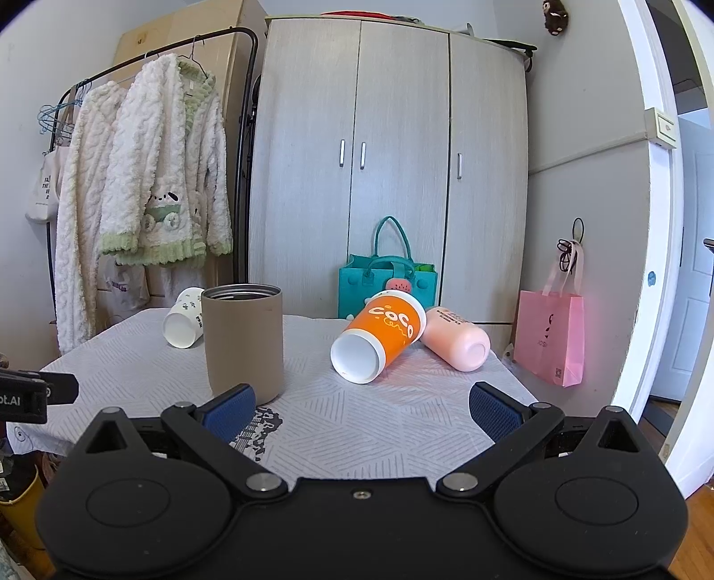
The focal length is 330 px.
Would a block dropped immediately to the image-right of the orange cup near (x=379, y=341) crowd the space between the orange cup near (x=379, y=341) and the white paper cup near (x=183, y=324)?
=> No
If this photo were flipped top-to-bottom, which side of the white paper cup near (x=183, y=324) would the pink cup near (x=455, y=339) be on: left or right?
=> Right
